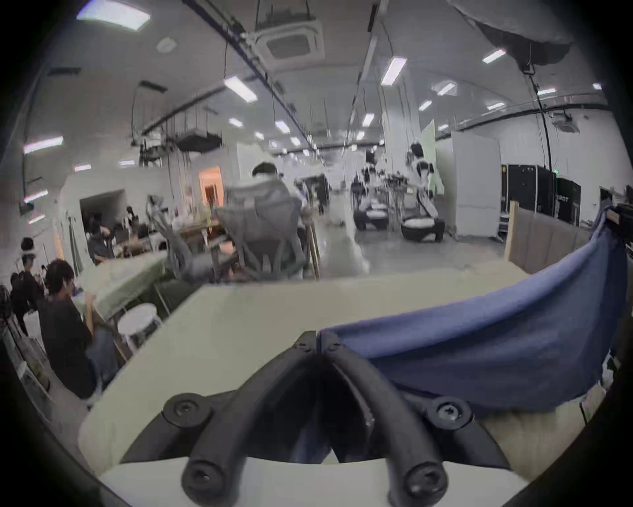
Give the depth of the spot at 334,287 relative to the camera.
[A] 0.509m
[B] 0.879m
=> B
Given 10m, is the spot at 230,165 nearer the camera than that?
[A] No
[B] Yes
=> B
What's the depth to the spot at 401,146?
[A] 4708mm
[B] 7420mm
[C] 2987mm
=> A
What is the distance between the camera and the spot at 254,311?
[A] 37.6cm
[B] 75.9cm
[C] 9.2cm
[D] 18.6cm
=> B
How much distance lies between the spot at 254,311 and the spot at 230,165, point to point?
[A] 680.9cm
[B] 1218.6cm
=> A
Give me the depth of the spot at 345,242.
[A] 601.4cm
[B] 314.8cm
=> B
